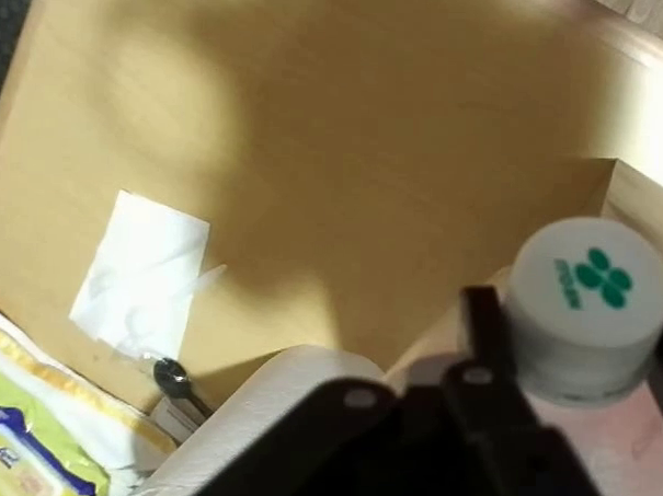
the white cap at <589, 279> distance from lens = 15 centimeters
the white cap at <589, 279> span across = 3 centimeters
